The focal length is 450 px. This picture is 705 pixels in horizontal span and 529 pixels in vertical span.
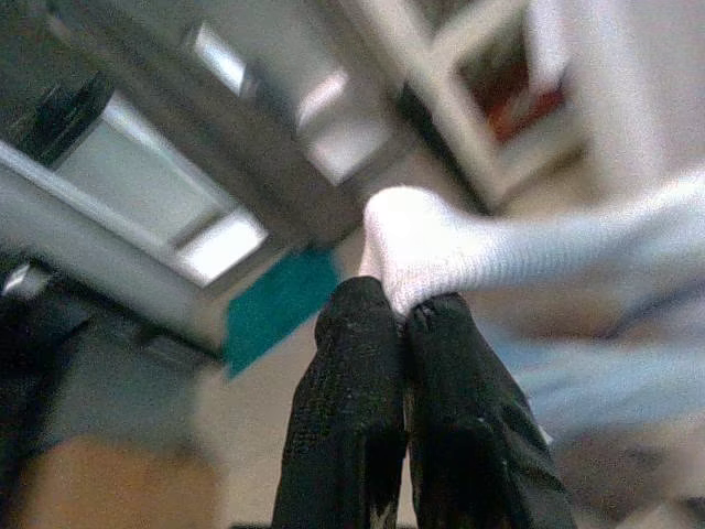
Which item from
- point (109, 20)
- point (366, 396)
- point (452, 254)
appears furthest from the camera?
point (109, 20)

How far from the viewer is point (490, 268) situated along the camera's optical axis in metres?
0.08

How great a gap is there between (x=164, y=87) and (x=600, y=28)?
859 mm

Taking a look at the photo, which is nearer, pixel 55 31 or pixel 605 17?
pixel 605 17

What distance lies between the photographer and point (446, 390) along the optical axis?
0.06m

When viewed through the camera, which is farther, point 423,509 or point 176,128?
point 176,128

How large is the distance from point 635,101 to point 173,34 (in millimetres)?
877

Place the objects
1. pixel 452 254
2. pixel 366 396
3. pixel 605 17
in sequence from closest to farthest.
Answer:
pixel 366 396, pixel 452 254, pixel 605 17

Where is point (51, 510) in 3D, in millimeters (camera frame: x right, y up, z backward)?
(-581, -474, -848)

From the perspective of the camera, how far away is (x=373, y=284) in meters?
0.09

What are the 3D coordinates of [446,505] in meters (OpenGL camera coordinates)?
(0.013, -0.034, -0.062)

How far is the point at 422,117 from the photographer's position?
0.32m

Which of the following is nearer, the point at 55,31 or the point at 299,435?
the point at 299,435

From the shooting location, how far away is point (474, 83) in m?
0.92

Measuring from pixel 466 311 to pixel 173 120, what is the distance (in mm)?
1069

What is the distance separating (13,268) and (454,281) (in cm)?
123.5

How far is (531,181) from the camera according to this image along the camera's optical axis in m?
1.02

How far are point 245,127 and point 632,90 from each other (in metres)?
0.80

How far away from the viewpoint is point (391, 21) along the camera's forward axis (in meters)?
0.77

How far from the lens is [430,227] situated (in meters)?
0.09

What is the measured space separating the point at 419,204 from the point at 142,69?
102.3 centimetres

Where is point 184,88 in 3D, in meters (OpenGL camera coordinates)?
(-0.366, 0.379, -0.955)

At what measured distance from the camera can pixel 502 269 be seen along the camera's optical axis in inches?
3.29
